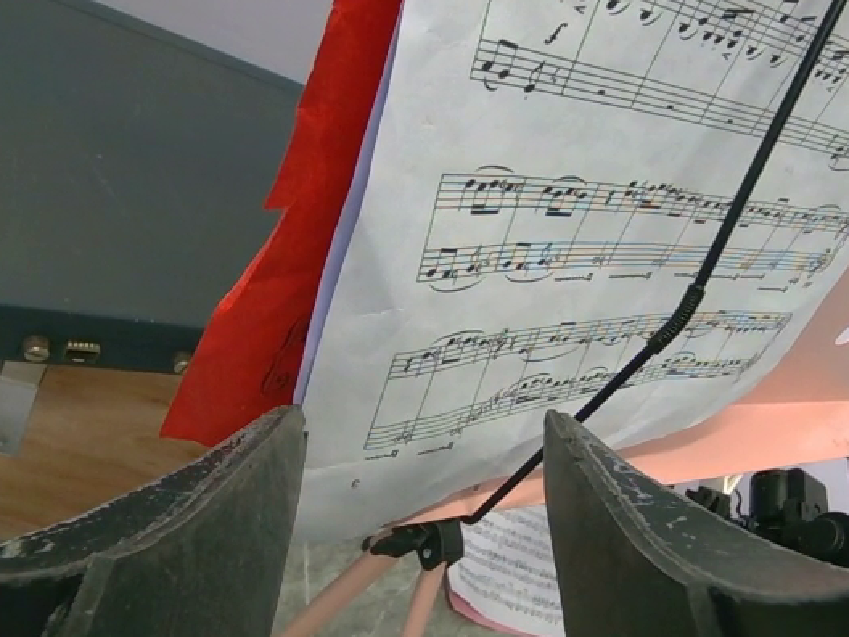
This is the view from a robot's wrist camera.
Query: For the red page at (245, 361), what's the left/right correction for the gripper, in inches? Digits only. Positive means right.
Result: -1.6
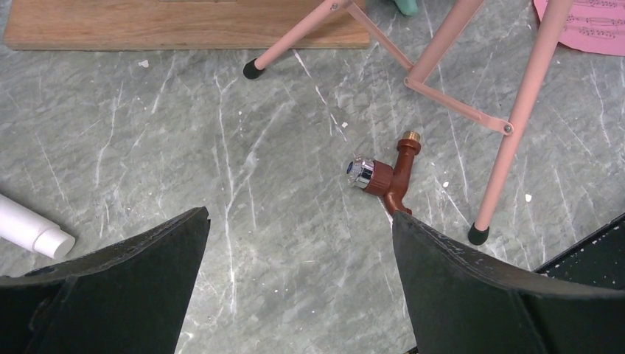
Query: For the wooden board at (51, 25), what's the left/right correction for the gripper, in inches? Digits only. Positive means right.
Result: -12.3
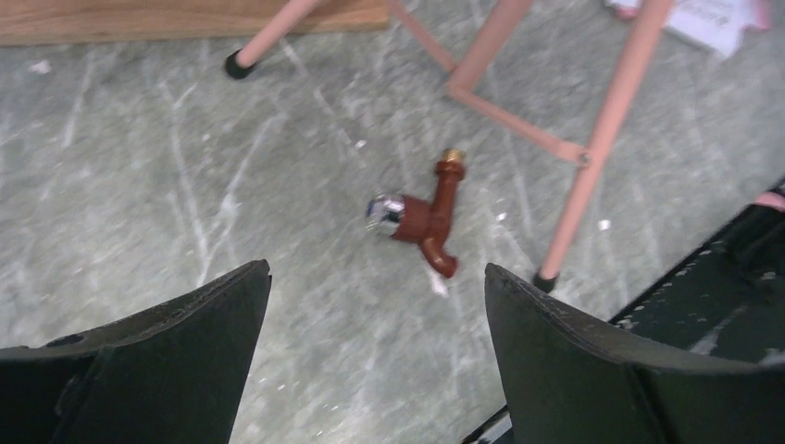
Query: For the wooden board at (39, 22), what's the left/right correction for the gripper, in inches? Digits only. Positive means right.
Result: -10.7
